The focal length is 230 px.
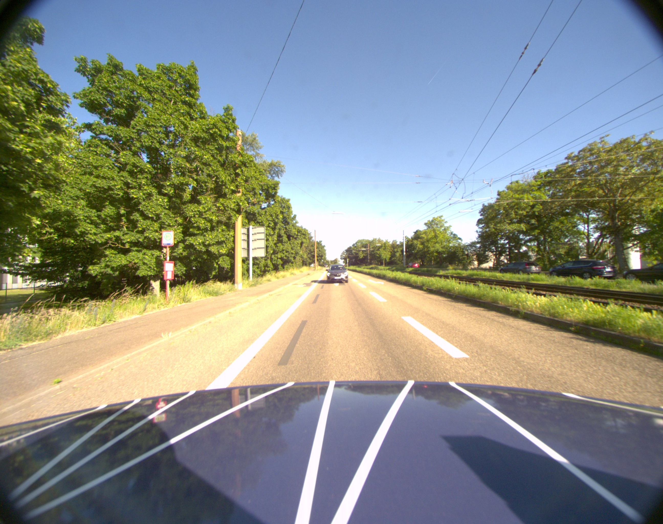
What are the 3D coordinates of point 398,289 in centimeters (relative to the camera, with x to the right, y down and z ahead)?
(393, 148, 1384)

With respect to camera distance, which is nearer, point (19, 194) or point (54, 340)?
point (19, 194)

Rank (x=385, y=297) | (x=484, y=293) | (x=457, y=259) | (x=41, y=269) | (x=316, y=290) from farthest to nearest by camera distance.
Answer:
(x=457, y=259)
(x=41, y=269)
(x=316, y=290)
(x=385, y=297)
(x=484, y=293)

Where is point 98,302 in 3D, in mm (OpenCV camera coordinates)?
(-20579, 3343, 20423)

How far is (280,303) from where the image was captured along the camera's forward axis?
1070 cm

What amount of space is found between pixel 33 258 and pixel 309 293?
34.0 feet

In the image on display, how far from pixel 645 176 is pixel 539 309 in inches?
1001

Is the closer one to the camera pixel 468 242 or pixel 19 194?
pixel 19 194

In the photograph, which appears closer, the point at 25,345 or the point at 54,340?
the point at 25,345

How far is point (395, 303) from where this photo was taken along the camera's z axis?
9331 mm

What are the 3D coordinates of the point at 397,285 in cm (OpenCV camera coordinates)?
(449, 147, 1612)

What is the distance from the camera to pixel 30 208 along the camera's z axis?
4809mm

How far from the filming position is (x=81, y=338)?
5758mm

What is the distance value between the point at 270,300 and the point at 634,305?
1362 centimetres

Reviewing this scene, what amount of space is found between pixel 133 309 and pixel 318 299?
7.13 metres

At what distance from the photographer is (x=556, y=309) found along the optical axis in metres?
5.57

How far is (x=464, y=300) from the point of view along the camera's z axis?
29.0ft

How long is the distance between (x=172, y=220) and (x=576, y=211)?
145ft

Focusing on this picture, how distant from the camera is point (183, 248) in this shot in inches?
492

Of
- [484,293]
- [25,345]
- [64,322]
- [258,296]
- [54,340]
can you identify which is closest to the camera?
[25,345]

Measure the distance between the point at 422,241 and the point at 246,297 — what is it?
6781 cm

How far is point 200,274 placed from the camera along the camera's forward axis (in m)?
31.7

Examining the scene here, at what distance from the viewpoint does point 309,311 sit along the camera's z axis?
8.71 metres
